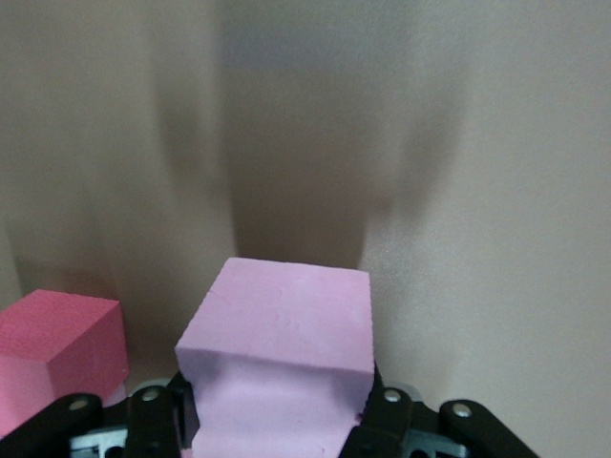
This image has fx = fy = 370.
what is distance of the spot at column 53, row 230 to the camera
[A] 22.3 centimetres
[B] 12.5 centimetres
[A] 22.3 centimetres
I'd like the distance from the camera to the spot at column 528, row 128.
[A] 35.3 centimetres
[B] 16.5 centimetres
[B] 16.5 centimetres
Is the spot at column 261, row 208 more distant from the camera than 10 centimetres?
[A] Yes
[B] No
[A] Yes
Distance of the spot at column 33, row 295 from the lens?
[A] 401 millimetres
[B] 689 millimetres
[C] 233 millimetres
[C] 233 millimetres
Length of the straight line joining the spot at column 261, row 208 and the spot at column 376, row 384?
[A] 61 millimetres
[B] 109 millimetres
[B] 109 millimetres
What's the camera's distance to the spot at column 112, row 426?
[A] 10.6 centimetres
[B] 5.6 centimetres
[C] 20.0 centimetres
[A] 10.6 centimetres
